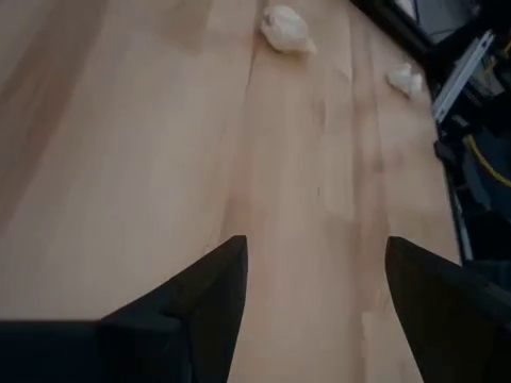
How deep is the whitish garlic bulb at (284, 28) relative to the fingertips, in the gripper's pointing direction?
Approximately 10.2 inches
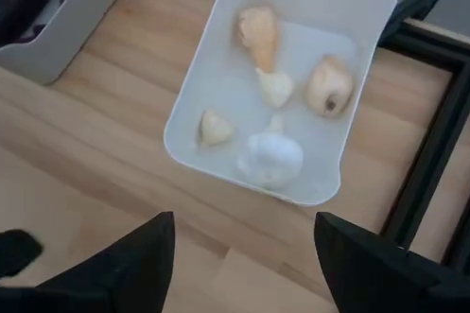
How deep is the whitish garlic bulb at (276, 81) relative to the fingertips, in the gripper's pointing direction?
Approximately 8.2 inches
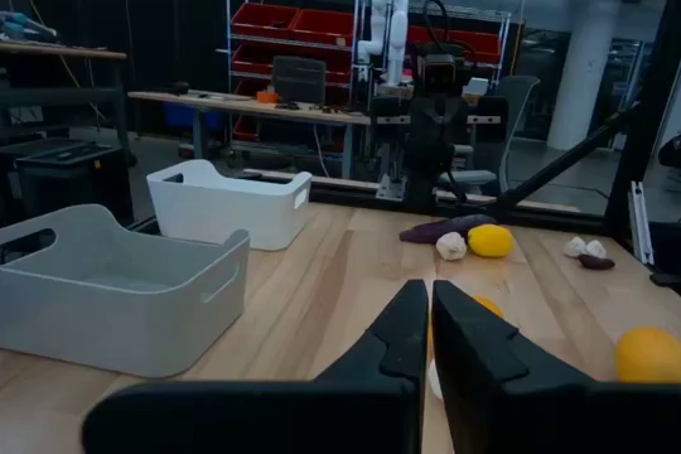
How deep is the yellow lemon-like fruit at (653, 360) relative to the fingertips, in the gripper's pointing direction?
Approximately 6.9 inches
